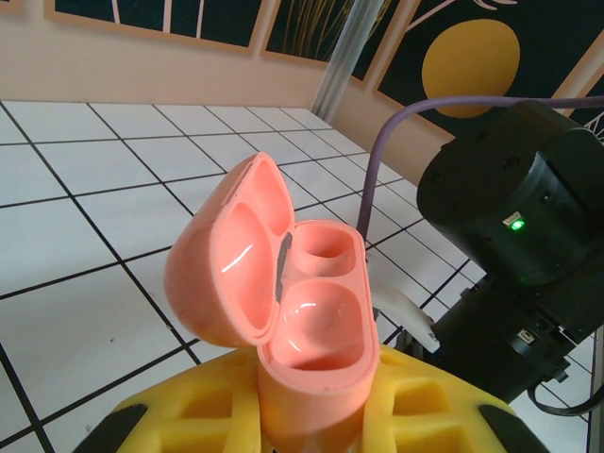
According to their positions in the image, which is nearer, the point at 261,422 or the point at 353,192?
the point at 261,422

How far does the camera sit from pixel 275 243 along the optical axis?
84mm

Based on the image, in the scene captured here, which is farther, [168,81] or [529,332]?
[168,81]

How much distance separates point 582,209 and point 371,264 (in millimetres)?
319

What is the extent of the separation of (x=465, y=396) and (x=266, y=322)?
37 millimetres

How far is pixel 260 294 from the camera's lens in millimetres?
70

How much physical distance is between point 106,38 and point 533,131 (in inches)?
20.83

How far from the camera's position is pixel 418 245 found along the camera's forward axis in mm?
562

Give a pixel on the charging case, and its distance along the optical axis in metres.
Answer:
[311,311], 0.075 metres

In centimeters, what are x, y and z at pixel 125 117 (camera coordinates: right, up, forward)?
(-24.9, 15.8, 52.8)

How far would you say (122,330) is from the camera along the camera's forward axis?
10.92 inches

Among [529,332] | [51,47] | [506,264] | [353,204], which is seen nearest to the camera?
[506,264]

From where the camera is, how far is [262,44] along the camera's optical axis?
681mm

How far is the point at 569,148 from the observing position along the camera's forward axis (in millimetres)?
142

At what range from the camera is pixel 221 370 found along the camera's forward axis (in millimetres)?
73

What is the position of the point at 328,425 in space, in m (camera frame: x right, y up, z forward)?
(0.005, -0.033, 0.063)

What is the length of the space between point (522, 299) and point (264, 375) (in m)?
0.180

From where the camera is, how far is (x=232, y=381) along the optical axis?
0.070m
